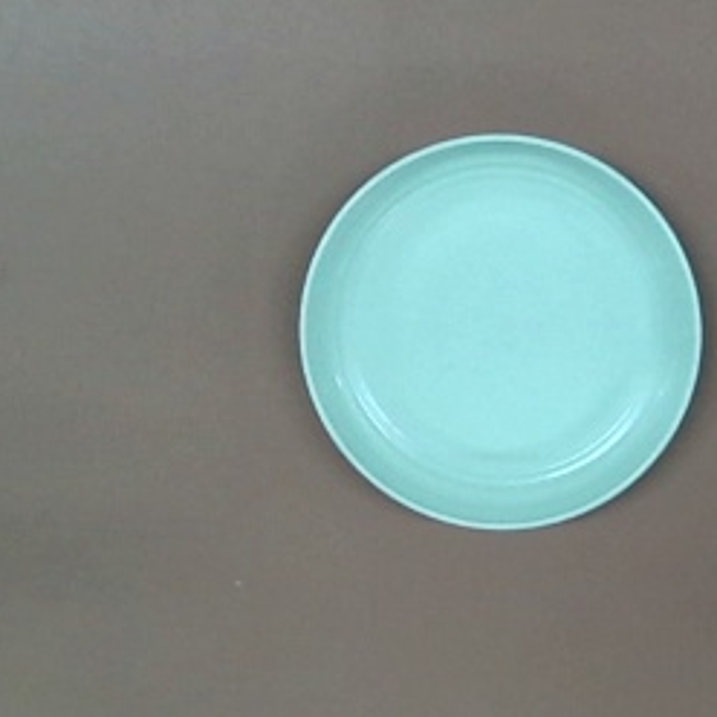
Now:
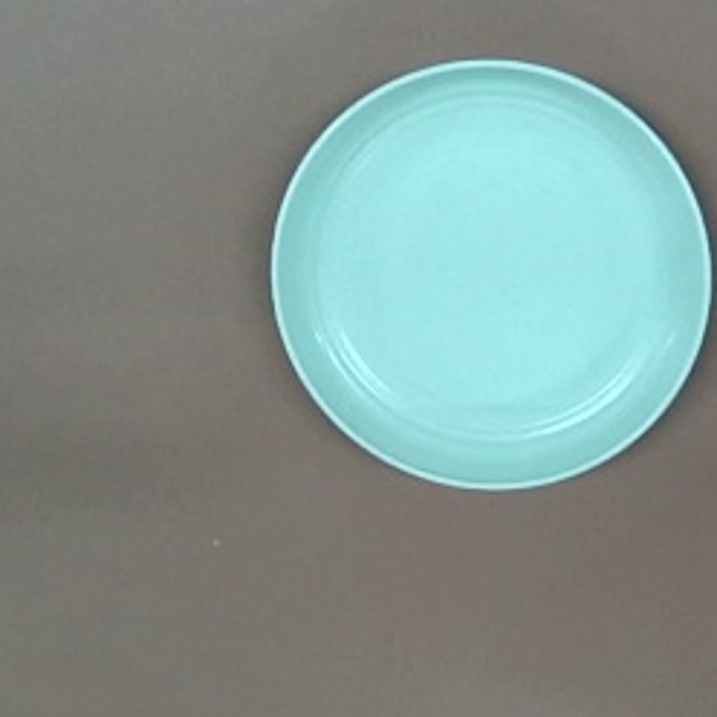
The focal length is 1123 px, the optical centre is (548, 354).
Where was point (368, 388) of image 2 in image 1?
[385, 435]
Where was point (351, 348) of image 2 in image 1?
[370, 397]
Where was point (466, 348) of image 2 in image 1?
[477, 398]
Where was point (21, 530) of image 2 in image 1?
[55, 570]
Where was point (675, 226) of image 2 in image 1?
[668, 287]
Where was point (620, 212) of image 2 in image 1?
[618, 273]
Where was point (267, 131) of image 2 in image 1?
[298, 199]
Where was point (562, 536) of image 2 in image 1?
[564, 577]
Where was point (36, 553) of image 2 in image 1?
[67, 593]
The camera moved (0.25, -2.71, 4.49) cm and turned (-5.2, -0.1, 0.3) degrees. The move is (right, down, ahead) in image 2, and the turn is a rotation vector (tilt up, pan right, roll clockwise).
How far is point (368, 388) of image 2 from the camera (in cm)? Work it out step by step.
Match in image 1: (385, 435)
Lens distortion: small
With the camera's turn undone = (385, 435) rotated by (5.2, 0.1, -0.3) degrees = (388, 334)
Disparity in y = 334 - 388 = -54 px
Pixels from centre = 334 - 354 = -20 px
Depth = (focal length * move down - pixels from centre * move ahead) / disparity = (1123 * (-2.71) - (-20) * 4.49) / (-54) = (-3043.33 - (-89.8)) / (-54) = -2953.53 / (-54) = 54.7 cm
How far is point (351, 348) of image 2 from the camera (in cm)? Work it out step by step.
Match in image 1: (370, 397)
Lens distortion: small
With the camera's turn undone = (370, 397) rotated by (5.2, 0.1, -0.3) degrees = (372, 296)
Disparity in y = 296 - 348 = -52 px
Pixels from centre = 296 - 354 = -58 px
Depth = (focal length * move down - pixels from centre * move ahead) / disparity = (1123 * (-2.71) - (-58) * 4.49) / (-52) = (-3043.33 - (-260.42)) / (-52) = -2782.91 / (-52) = 53.5 cm
